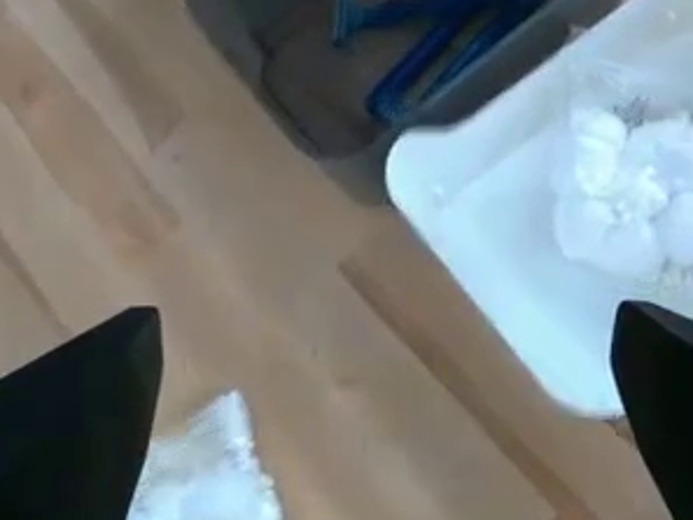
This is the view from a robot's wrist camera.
how far away is the white bagged puff at pixel column 201, row 516 from point column 488, row 467
Use centimetres. Answer: about 13.2 cm
how far away is point column 582, row 285 from point column 197, row 80
Use centimetres. Answer: about 24.9 cm
how far away is point column 383, row 350 from point column 278, row 138
Use centimetres. Answer: about 13.5 cm
how far away is point column 339, row 141 from point column 129, row 290
Use centimetres. Answer: about 14.2 cm
camera to the white bagged puff at pixel column 201, row 516 distance pls
Use centimetres. Answer: about 34.7 cm
Of point column 488, row 467 and point column 339, row 141, which one is farther from the camera? Answer: point column 339, row 141
